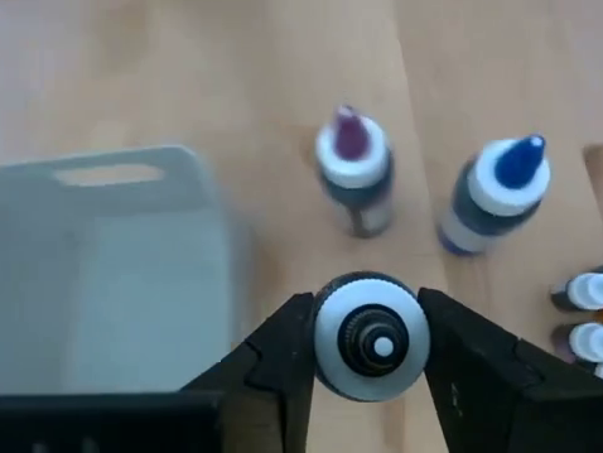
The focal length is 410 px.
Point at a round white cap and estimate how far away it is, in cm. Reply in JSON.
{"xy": [594, 340], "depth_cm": 18.5}
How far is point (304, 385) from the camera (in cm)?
8.3
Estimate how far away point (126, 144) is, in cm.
28.5
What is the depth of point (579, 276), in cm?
19.6
